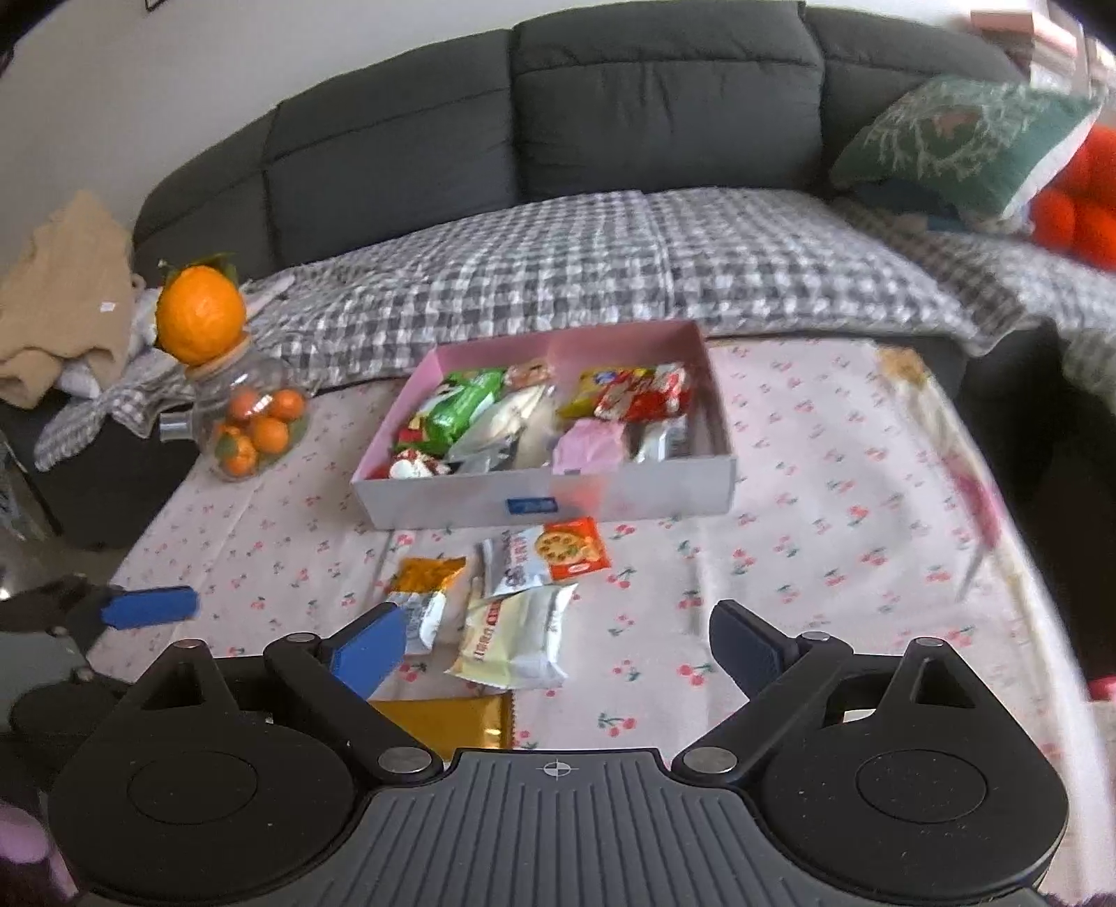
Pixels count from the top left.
When the cream packet at (520, 635) is the comparison point, does the green pack sit closer to the camera or farther from it?
Answer: Farther
Would getting the checked cover at (628, 259) to the orange-topped packet at (426, 583) involve moving it closer to the camera or farther from the camera?
Answer: Closer
Using the wrist camera's axes, express the position of the orange-topped packet at (426, 583) relative to the pink box at (545, 499) as left/right, up/down and forward/back distances. (in millimetres)
Answer: Left by 71 mm, then down by 50 mm, then back by 21 mm
Relative to the cookie packet at (552, 555), how far left/right, up/down and forward/back is the pink box at (545, 499), using the camera's directions? (in millimetres)
Answer: Left by 5 mm, then up by 31 mm, then forward by 24 mm
